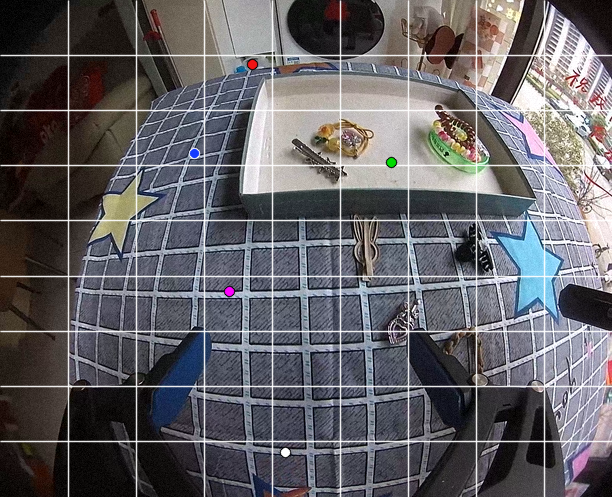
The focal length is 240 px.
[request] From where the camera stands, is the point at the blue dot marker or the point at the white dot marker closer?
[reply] the point at the white dot marker
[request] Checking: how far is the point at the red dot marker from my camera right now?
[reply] 0.963 m
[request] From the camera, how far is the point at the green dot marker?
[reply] 0.207 m
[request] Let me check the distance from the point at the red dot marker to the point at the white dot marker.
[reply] 1.537 m
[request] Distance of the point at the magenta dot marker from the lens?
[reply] 0.173 m
